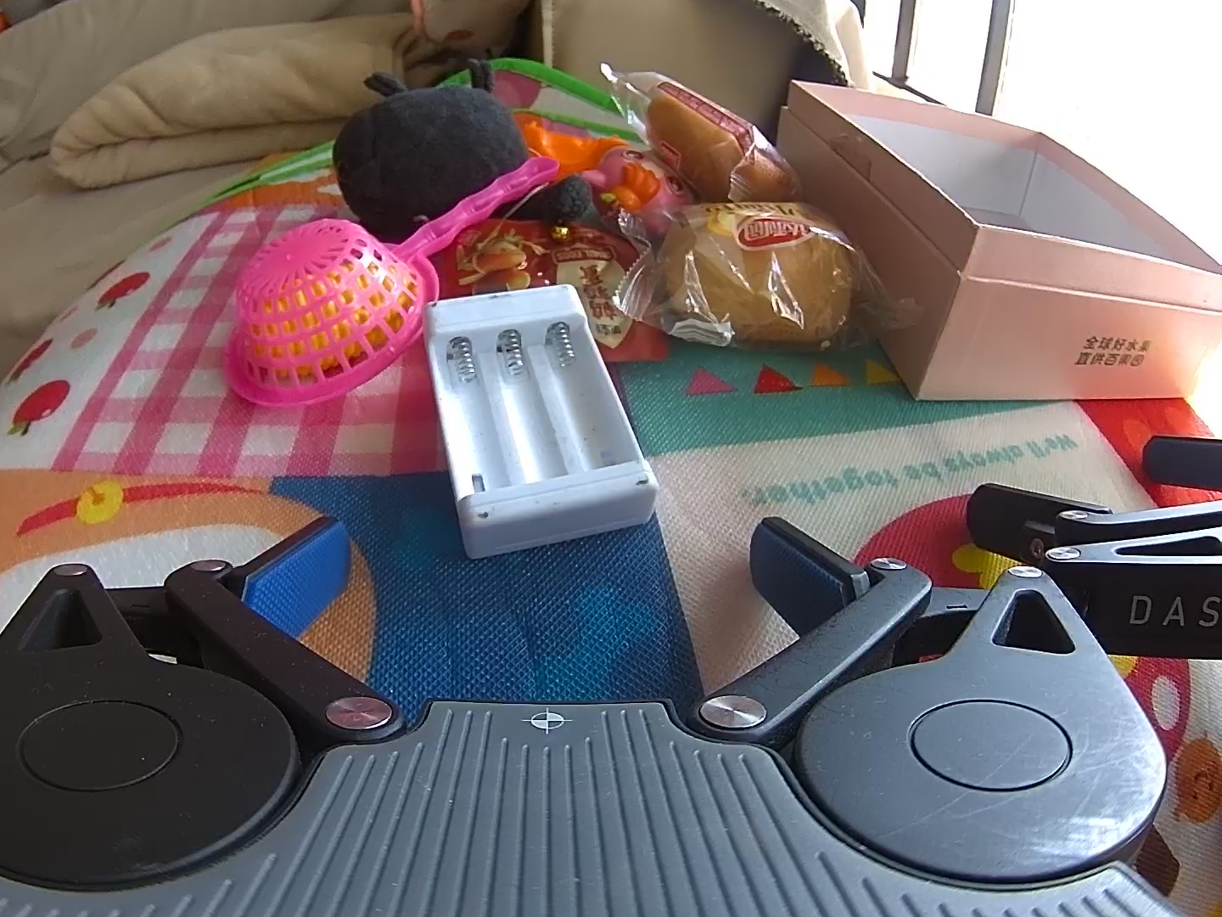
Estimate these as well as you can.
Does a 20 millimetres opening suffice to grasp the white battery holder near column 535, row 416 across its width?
No.
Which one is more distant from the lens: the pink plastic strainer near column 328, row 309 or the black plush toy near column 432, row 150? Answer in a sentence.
In this photo, of the pink plastic strainer near column 328, row 309 and the black plush toy near column 432, row 150, the more distant one is the black plush toy.
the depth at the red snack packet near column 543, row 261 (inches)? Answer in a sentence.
Seen from the camera, the red snack packet near column 543, row 261 lies at a depth of 9.2 inches.
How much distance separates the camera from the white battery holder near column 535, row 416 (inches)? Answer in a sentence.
Measured from the camera, the white battery holder near column 535, row 416 is 6.9 inches away.
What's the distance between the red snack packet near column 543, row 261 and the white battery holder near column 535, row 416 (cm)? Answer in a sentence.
The red snack packet near column 543, row 261 and the white battery holder near column 535, row 416 are 8.0 centimetres apart.
